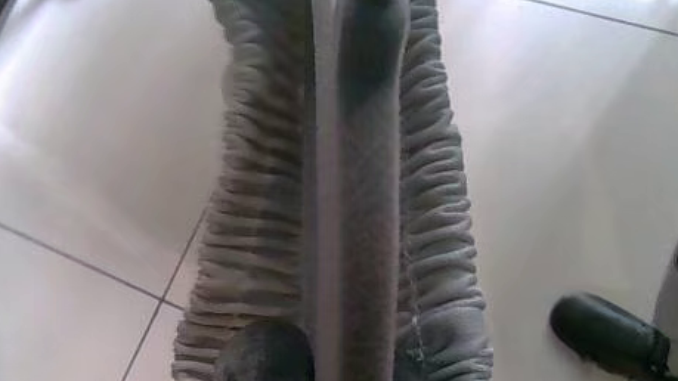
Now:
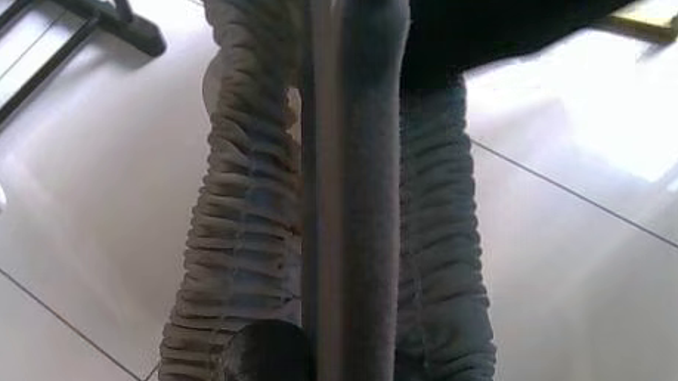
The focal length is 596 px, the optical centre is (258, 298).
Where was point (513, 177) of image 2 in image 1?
[495, 9]
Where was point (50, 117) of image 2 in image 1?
[12, 61]
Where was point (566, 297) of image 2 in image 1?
[568, 118]
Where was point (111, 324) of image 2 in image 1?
[119, 250]
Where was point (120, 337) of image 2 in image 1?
[130, 261]
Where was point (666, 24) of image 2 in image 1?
out of view
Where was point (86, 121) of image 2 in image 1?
[47, 57]
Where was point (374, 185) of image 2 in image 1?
on the gripper
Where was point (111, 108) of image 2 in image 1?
[69, 37]
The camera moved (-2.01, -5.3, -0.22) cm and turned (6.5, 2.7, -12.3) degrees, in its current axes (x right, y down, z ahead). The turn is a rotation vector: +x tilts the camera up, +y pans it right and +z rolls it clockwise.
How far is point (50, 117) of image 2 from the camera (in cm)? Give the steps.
Same point in image 1: (12, 61)
Lens distortion: small
Corrected for the turn = (12, 61) rotated by (-6.5, -2.7, 12.3) degrees = (38, 84)
Parallax in y = 84 - 117 = -33 px
Pixels from centre = 84 - 298 = -214 px
Depth = (focal length × move down - pixels from centre × move ahead) / parallax = (596 × (-5.3) - (-214) × (-0.22)) / (-33) = (-3158.8 - 47.08) / (-33) = -3205.88 / (-33) = 97.1 cm
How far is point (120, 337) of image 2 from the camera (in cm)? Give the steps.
Same point in image 1: (130, 261)
Lens distortion: small
Corrected for the turn = (130, 261) rotated by (-6.5, -2.7, 12.3) degrees = (105, 298)
Parallax in y = 298 - 337 = -39 px
Pixels from centre = 298 - 298 = 0 px
Depth = (focal length × move down - pixels from centre × move ahead) / parallax = (596 × (-5.3) - 0 × (-0.22)) / (-39) = (-3158.8 - 0) / (-39) = -3158.8 / (-39) = 81.0 cm
